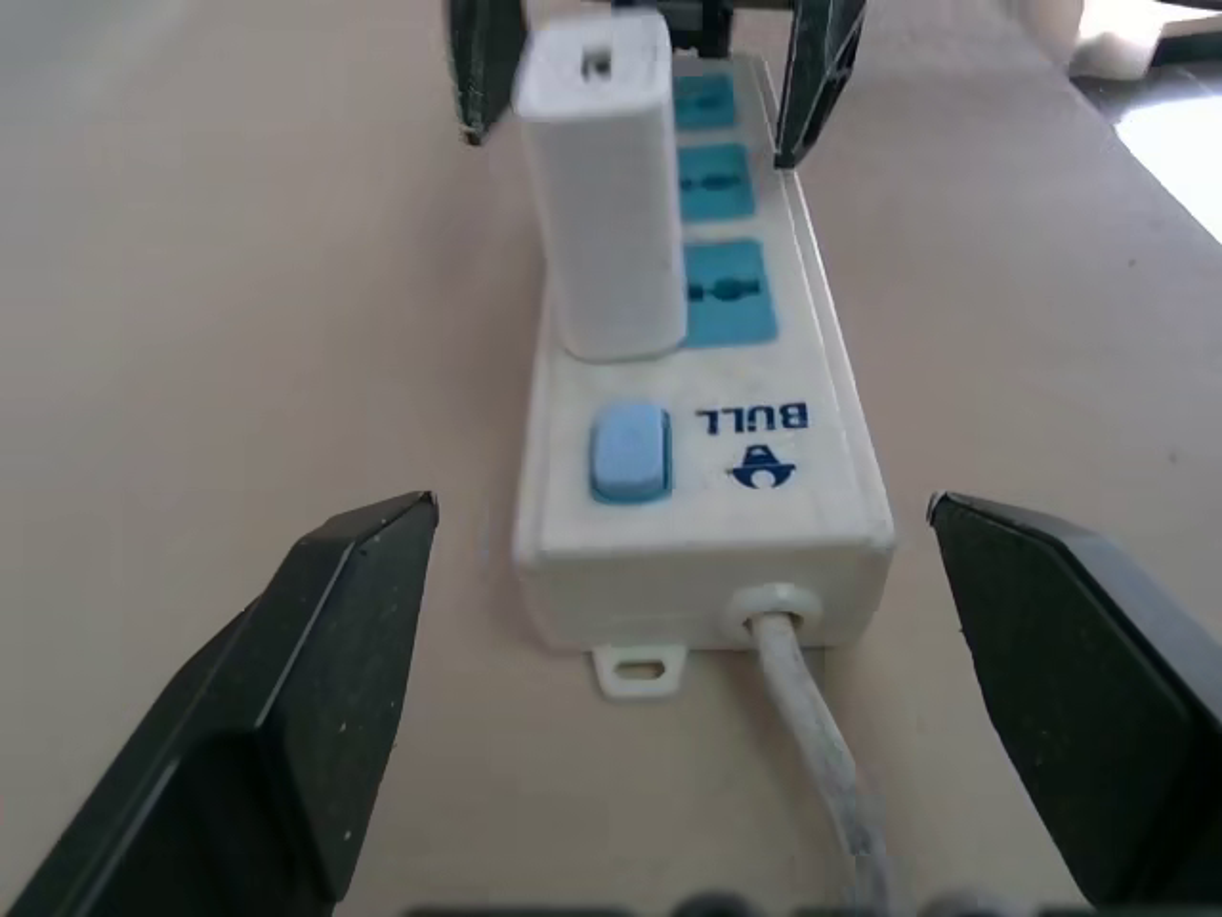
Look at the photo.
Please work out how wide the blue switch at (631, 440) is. 1.2 cm
